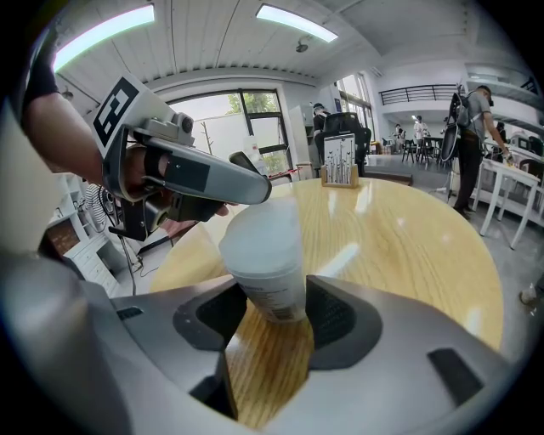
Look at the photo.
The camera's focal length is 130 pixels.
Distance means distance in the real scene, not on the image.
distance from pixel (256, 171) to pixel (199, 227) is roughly 100cm
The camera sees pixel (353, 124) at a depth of 87cm.
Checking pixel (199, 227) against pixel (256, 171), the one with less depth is pixel (199, 227).
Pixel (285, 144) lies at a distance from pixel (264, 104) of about 114cm.
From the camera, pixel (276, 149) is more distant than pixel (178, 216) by 296cm.
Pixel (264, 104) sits 257cm from the camera.
